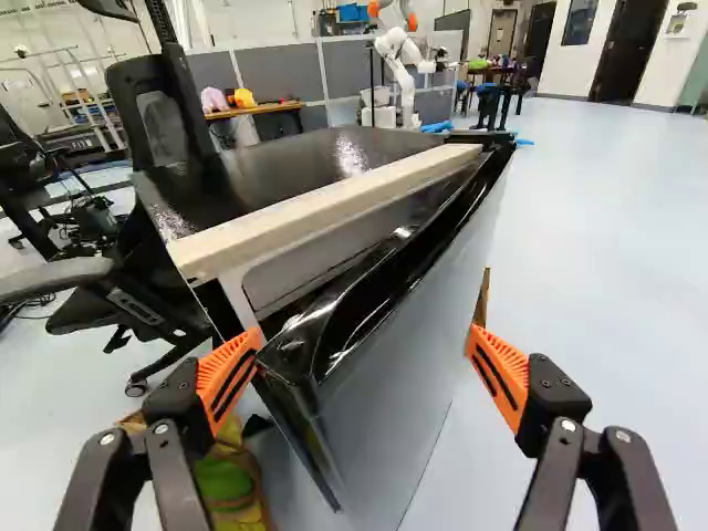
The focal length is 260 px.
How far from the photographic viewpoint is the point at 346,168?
1.135 ft

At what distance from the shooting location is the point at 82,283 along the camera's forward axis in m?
0.509

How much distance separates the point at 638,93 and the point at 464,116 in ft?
10.743

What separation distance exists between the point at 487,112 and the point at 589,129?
59.11 inches

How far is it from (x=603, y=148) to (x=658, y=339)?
303.2 cm

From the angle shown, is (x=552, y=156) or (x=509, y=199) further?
(x=552, y=156)

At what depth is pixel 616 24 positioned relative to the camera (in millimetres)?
4548

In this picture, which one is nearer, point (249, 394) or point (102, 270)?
point (102, 270)

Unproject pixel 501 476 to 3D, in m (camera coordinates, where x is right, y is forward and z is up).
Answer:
(0.365, 0.696, -0.532)

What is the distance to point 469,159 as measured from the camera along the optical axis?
0.380m

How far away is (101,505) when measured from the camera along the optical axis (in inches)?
3.11

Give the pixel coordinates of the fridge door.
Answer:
(383, 387)

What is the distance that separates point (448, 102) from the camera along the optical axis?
3439 mm

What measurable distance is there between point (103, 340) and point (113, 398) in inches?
15.49

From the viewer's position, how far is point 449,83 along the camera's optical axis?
330.6 centimetres

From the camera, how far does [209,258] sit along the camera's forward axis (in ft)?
0.638

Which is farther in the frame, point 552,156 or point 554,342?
point 552,156

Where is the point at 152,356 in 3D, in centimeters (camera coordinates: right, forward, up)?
(-89.4, 108.7, -32.9)
